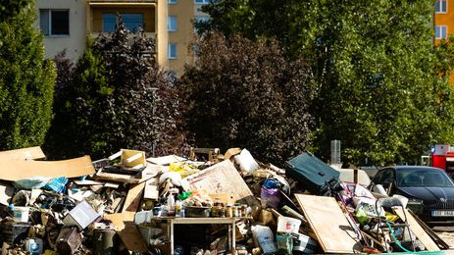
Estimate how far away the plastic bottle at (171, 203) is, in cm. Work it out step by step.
Edges: (170, 193), (171, 214)
True span ≈ 38.7 cm
Span in the image = √((171 − 170)² + (214 − 193)²) = 21 px
Focal length ≈ 960 px
Distance = focal length × true span ÷ span in the image = 960 × 38.7 ÷ 21 = 1769.1 cm
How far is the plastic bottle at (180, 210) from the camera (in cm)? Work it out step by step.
Edges: (179, 200), (180, 217)
True span ≈ 30.2 cm
Span in the image = √((180 − 179)² + (217 − 200)²) = 17 px
Distance = focal length × true span ÷ span in the image = 960 × 30.2 ÷ 17 = 1705.4 cm
